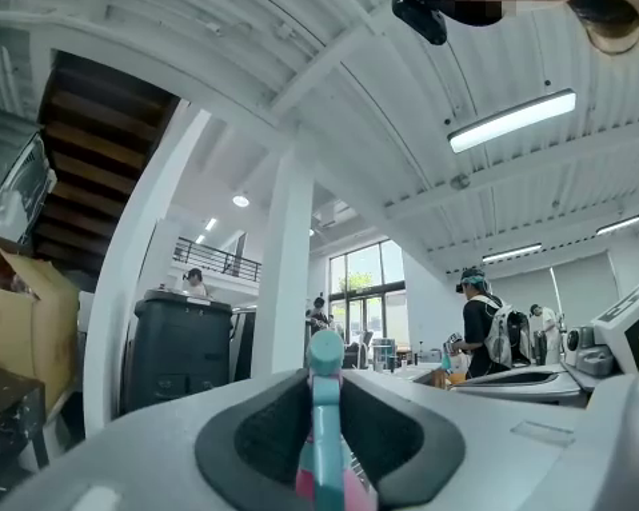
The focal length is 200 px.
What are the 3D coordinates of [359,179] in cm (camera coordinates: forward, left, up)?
(220.3, -44.6, 86.1)

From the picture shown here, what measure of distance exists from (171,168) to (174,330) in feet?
3.55

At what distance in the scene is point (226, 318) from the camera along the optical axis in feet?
3.65

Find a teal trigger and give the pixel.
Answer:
[323, 470]

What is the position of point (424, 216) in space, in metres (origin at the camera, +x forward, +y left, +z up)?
(2.808, -1.561, 0.597)

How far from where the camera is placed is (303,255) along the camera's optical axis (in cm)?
125.8

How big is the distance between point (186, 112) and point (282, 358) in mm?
1704

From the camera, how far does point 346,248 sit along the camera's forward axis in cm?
663.4

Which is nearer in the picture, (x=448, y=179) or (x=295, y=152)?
(x=295, y=152)

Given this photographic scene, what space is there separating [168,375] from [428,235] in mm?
3771

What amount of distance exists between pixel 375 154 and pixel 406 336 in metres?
4.77

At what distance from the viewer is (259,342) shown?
103.9cm

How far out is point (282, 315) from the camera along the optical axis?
3.369ft

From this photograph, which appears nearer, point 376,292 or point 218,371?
point 218,371

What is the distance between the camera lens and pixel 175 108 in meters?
1.25

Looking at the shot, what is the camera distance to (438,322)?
4512 millimetres

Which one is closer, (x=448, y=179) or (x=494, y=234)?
(x=448, y=179)

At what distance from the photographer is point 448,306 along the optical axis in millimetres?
4453
